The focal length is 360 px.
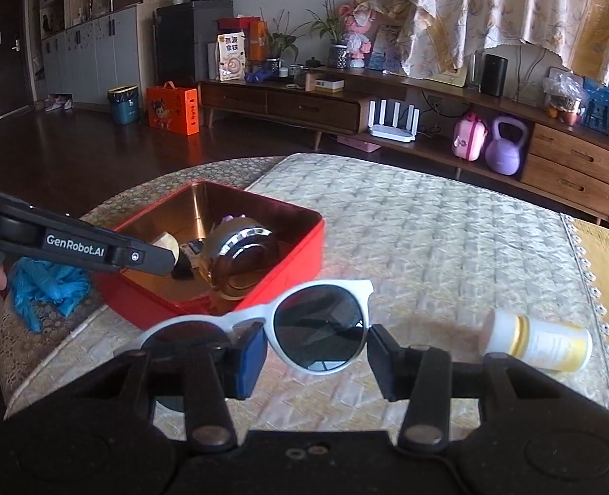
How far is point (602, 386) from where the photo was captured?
0.247 meters

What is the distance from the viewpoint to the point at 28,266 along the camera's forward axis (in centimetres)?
31.9

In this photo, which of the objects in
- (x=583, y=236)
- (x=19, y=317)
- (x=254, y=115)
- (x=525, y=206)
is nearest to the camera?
(x=19, y=317)

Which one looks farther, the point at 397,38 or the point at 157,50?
the point at 157,50

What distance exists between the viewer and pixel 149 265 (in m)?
0.211

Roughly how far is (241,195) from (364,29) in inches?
69.85

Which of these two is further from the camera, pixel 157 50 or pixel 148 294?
pixel 157 50

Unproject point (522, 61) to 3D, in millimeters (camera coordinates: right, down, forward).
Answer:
(1096, -952, 1410)

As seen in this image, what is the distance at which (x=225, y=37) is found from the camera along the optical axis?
6.415 feet

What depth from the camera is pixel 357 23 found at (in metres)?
1.686

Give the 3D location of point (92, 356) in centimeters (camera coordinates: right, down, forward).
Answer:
(-19.8, 10.0, 28.3)

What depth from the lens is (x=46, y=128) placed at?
9.159 feet

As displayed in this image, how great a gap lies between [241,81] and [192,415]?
229.8cm

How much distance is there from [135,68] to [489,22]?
99.13 inches

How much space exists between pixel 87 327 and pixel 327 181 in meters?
0.403

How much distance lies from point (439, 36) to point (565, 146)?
0.808 metres

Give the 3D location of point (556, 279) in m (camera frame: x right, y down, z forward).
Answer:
(0.328, 0.042, 0.386)

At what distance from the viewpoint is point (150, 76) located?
8.152 feet

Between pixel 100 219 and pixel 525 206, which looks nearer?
pixel 100 219

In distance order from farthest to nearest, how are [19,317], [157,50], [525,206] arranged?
[157,50]
[525,206]
[19,317]

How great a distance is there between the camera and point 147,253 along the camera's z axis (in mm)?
208

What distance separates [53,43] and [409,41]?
4113 mm

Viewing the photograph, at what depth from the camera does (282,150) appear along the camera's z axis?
6.422 ft
